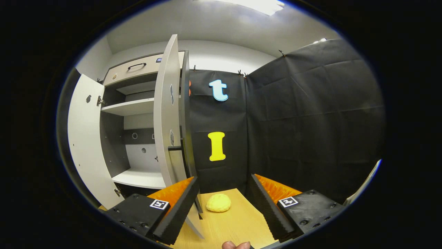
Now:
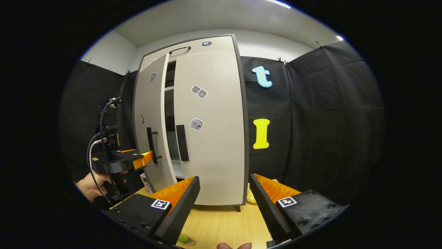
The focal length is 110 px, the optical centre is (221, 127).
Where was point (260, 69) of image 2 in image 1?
[217, 83]
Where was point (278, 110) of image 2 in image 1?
[234, 122]
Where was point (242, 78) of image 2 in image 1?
[182, 95]
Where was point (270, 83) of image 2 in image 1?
[225, 96]
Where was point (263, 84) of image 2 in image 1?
[218, 98]
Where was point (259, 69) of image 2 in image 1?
[216, 83]
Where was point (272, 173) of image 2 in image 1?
[234, 183]
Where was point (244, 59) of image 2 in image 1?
[203, 73]
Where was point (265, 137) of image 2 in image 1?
[221, 149]
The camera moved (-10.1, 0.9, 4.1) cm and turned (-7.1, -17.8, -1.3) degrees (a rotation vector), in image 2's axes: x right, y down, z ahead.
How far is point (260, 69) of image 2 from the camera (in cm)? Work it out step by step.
Match in image 1: (217, 83)
Lens distortion: too large to triangulate
Depth by eye ≈ 96.6 cm
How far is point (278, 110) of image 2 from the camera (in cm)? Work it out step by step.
Match in image 1: (234, 122)
Lens distortion: too large to triangulate
Depth by eye ≈ 100.1 cm
